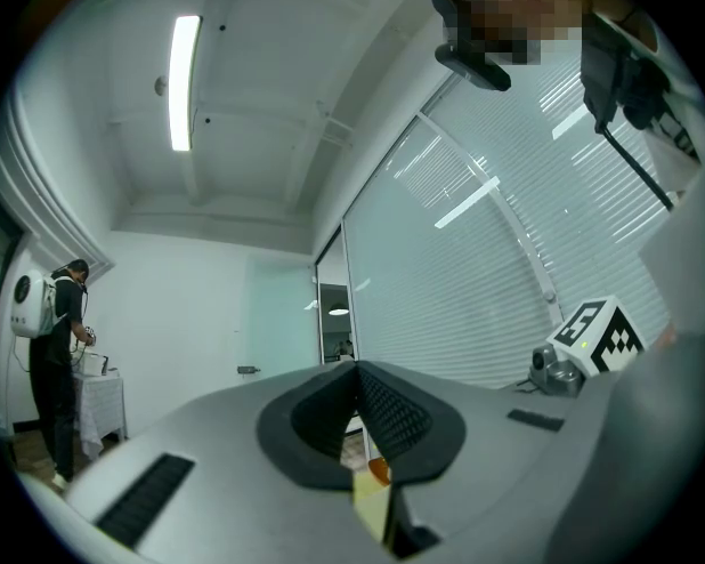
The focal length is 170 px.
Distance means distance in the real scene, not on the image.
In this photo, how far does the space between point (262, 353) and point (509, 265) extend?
1.880 m

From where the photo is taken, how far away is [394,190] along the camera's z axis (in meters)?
0.913

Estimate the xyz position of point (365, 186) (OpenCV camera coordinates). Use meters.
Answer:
(0.099, -0.723, 1.197)

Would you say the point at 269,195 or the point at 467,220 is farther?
the point at 269,195

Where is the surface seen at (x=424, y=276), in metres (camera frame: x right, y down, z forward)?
(0.309, -0.022, 0.700)

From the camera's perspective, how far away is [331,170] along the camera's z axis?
1.921m

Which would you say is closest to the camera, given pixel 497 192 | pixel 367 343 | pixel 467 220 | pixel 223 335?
pixel 497 192

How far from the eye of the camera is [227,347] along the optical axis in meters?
1.359

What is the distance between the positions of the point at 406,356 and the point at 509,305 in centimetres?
48.6

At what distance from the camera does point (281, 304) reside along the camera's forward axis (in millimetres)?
1756

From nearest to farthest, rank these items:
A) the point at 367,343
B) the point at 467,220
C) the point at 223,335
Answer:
1. the point at 467,220
2. the point at 367,343
3. the point at 223,335

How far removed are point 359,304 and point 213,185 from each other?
244.2cm

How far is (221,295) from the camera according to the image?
149.1cm

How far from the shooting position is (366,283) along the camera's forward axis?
1068 millimetres

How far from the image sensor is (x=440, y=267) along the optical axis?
0.636 metres

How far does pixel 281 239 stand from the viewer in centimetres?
204.0

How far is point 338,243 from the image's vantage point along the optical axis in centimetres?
177.3

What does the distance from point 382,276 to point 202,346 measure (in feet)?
5.595

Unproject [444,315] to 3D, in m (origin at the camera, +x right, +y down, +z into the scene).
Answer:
(0.351, 0.130, 0.605)

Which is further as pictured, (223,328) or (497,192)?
(223,328)

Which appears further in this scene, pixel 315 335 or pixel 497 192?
pixel 315 335

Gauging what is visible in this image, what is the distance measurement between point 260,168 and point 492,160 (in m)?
2.309

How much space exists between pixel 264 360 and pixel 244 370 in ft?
0.680
